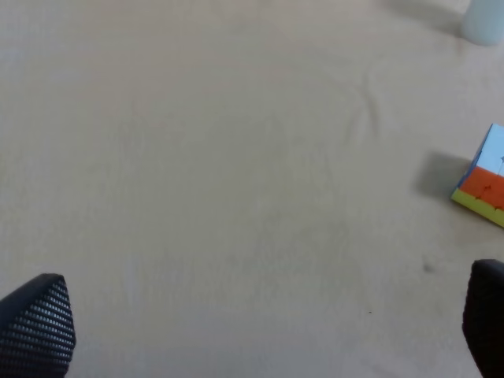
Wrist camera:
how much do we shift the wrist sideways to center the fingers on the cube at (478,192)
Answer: right: 7.4 inches
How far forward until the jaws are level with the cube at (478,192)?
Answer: about 10.7 inches
